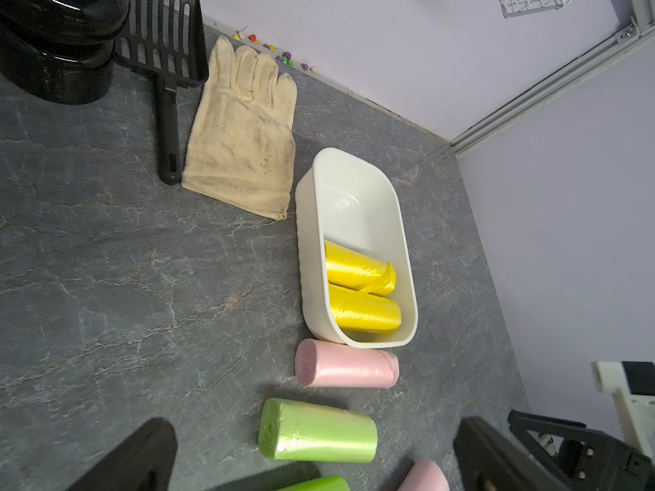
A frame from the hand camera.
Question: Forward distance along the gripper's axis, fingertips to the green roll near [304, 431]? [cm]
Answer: about 12.9 cm

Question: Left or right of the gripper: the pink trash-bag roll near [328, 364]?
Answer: right

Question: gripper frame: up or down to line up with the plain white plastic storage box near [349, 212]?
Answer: down

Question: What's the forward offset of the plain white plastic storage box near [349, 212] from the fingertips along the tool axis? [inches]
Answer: about 15.8 in

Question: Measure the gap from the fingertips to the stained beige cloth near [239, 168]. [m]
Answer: about 0.335 m

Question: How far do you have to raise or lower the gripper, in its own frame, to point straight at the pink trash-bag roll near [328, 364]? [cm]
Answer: down by 15.0 cm

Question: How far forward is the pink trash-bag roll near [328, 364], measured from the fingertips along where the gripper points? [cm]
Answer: about 18.2 cm

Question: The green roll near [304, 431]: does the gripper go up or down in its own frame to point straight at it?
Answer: down

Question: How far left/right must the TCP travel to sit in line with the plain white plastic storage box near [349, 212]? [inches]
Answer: right by 2.5 in

